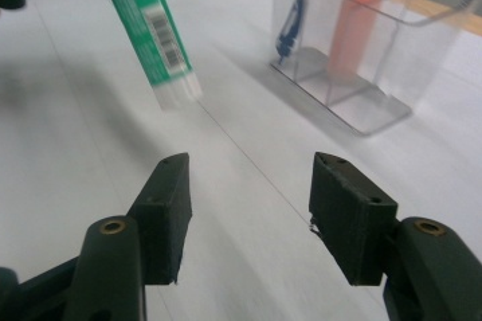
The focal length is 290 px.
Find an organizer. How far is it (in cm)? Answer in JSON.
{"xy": [363, 47], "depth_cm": 18.5}
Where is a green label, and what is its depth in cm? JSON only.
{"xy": [145, 15], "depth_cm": 14.6}
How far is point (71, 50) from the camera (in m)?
0.332
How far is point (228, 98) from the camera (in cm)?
26.0
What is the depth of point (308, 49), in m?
0.232
